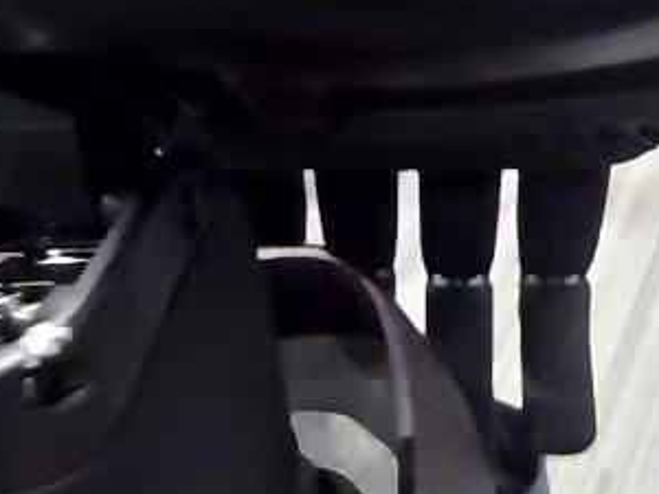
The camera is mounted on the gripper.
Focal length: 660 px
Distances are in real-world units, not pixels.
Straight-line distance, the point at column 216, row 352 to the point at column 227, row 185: 17 mm.
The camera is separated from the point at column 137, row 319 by 58 mm.
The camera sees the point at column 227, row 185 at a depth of 70 mm.
